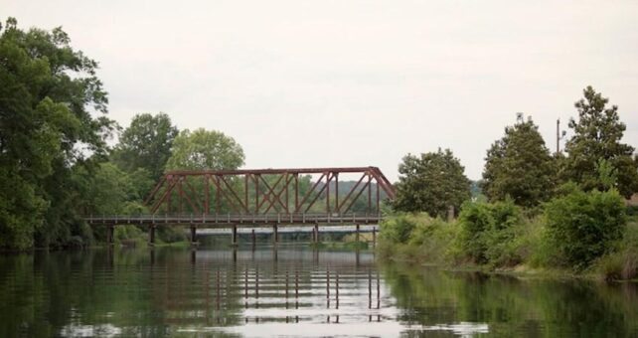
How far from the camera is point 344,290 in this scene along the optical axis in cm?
3656

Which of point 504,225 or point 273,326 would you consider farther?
point 504,225

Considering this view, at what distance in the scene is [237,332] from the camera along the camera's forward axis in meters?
22.0

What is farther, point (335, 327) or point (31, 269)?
point (31, 269)

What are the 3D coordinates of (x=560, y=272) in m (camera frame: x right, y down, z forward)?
(9.50, 4.08, 43.34)

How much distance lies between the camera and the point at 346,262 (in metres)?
69.9

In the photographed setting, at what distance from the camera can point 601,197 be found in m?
41.5

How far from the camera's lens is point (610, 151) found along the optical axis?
5141 centimetres

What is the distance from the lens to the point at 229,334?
21594 millimetres

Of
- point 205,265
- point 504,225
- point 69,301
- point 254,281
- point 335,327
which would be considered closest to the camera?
point 335,327

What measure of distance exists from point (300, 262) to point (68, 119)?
1960 cm

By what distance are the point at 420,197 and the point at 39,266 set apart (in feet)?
103

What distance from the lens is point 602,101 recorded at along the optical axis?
172 ft

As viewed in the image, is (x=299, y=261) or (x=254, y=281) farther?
(x=299, y=261)

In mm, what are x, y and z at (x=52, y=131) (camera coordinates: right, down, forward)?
(-17750, -2479, 73438)

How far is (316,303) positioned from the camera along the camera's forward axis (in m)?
30.0

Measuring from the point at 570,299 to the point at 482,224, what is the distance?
72.2ft

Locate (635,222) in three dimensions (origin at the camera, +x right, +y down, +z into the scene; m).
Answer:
(11.93, 2.00, 41.59)

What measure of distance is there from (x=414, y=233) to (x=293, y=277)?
851 inches

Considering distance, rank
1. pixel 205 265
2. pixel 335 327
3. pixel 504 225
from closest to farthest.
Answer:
pixel 335 327 → pixel 504 225 → pixel 205 265

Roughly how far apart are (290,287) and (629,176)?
20161mm

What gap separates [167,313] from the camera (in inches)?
1039

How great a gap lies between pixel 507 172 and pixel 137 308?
3733 cm
